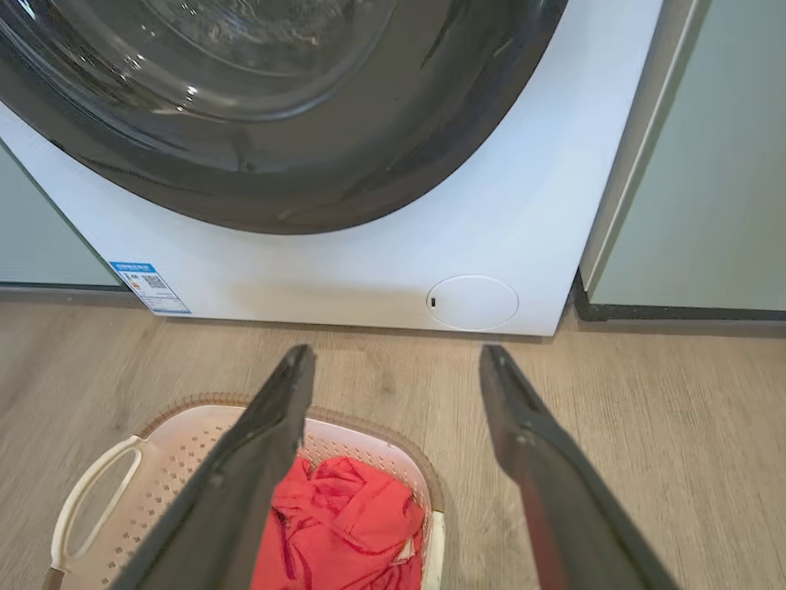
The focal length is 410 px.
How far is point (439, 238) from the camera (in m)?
0.431
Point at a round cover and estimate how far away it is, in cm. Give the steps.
Position in the image: (473, 303)
Opposite edges: (429, 303), (518, 303)
Apparent span = 518 − 429 = 89 px
True span ≈ 10.9 cm
Depth = focal length × true span ÷ apparent span = 410 × 10.9 ÷ 89 = 50.2 cm
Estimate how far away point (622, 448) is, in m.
0.476
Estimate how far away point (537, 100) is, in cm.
30.8
